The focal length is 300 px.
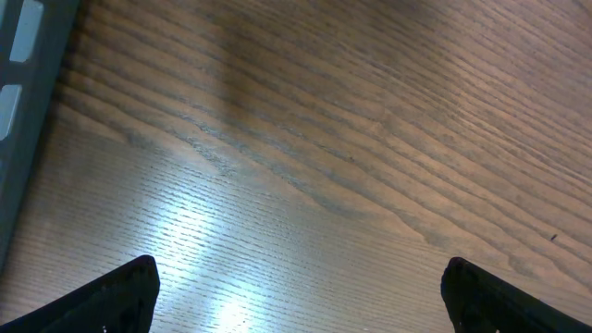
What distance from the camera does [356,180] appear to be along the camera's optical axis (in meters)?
0.213

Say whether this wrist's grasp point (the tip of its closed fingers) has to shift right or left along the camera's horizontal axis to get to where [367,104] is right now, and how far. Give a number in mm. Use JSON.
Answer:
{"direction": "right", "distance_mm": 48}

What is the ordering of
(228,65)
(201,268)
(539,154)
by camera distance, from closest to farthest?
1. (228,65)
2. (201,268)
3. (539,154)

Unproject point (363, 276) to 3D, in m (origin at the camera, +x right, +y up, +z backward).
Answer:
(0.050, -0.084, -0.229)

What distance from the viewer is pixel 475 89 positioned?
0.212 meters

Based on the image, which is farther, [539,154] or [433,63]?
[539,154]

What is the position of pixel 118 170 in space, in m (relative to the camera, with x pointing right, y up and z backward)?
(-0.114, -0.002, -0.189)

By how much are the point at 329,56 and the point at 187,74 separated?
9.0 centimetres

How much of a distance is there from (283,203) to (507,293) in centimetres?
15.2

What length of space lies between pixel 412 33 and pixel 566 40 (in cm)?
11.9

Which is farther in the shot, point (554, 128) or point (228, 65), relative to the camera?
point (554, 128)

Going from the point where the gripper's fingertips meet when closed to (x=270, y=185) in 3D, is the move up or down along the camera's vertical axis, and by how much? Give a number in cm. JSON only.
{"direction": "up", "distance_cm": 2.1}

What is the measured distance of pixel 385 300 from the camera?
9.31 inches

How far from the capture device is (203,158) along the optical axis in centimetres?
19.5

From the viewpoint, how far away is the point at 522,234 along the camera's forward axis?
0.796 feet

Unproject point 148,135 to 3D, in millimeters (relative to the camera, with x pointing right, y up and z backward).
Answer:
(-94, 20, -187)

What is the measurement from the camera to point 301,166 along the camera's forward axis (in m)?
0.205

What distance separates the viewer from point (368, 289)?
0.763 feet

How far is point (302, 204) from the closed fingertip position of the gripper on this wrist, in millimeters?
116

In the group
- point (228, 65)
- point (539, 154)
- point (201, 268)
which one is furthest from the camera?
point (539, 154)

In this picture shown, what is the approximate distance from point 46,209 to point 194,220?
9.1 cm

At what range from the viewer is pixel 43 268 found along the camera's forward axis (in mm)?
194

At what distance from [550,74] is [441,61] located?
88mm

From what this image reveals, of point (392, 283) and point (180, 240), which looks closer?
point (180, 240)

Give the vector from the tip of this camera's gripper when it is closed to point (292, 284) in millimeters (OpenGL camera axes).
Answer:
(-4, -53, -127)

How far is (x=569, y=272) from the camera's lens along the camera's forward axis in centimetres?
25.8

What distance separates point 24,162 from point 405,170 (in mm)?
236
